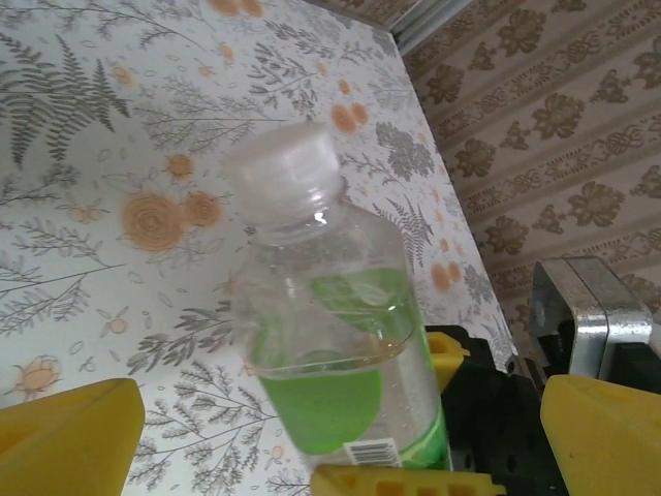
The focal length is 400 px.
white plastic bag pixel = No white plastic bag in view
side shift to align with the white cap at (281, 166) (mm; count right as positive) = -15
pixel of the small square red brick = Not visible
